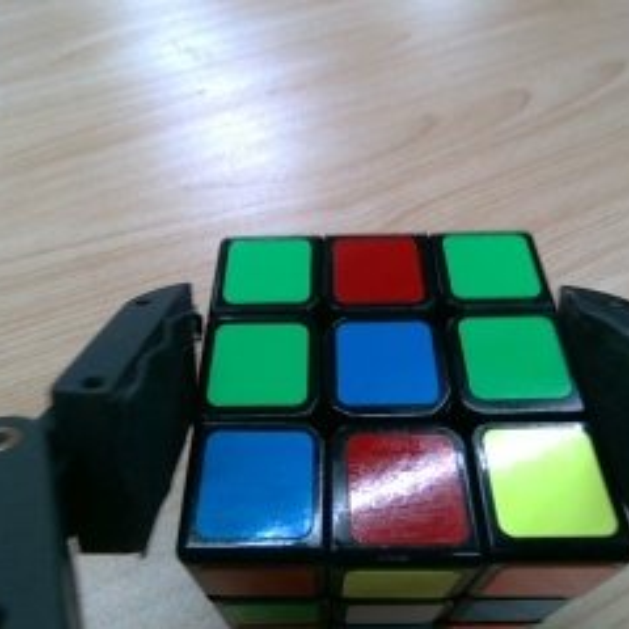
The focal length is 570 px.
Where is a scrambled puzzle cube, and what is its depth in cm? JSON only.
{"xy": [391, 394], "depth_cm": 7.6}
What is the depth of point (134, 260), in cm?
17.7
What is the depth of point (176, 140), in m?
0.215
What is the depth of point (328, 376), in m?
0.077
